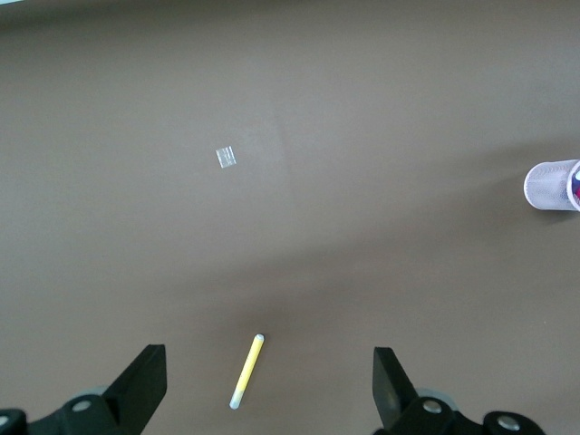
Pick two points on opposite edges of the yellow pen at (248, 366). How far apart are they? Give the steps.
Actual size ≈ 13.6 cm
Edge pixels: (232, 409), (261, 334)
Size in pixels = sqrt((261 - 232)^2 + (409 - 334)^2) = 80 px
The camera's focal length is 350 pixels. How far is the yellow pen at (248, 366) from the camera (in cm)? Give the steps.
Distance from the camera = focal length * actual size / size in pixels = 350 * 13.6 / 80 = 59.5 cm
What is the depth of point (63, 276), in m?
0.556
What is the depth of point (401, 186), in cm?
57.6
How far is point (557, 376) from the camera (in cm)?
62.6
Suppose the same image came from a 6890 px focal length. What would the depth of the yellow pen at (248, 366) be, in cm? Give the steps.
Distance from the camera = focal length * actual size / size in pixels = 6890 * 13.6 / 80 = 1171.3 cm
